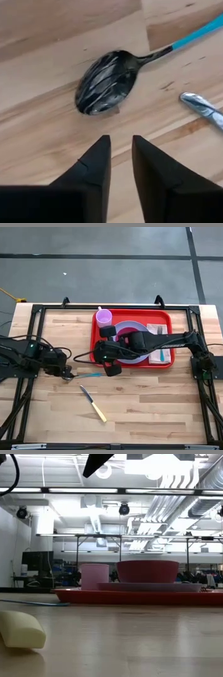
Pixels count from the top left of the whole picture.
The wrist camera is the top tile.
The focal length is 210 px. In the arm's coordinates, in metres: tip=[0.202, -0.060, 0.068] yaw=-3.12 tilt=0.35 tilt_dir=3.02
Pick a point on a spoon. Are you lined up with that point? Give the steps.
Spoon: at (110, 86)
Going straight down, the gripper lands at: (97, 114)
Gap right in the picture ≈ 0.011 m
Gap up in the picture ≈ 0.019 m
Picture right, in the arm's axes = (cos(yaw), sin(yaw)) = (cos(-3.12), sin(-3.12)) = (-1.000, -0.022)
Picture up, in the arm's axes = (-sin(yaw), cos(yaw)) = (0.022, -1.000)
Move = gap right * picture right + gap up * picture up = 0.011 * (-1.000, -0.022) + 0.019 * (0.022, -1.000) = (-0.011, -0.019) m
Goal = tip + move = (0.202, -0.060) + (-0.011, -0.019) = (0.191, -0.079) m
Length of the move = sqrt((-0.011)^2 + (-0.019)^2) = 0.022 m
Lined up (within 0.02 m)? 0.022 >= 0.02, so no
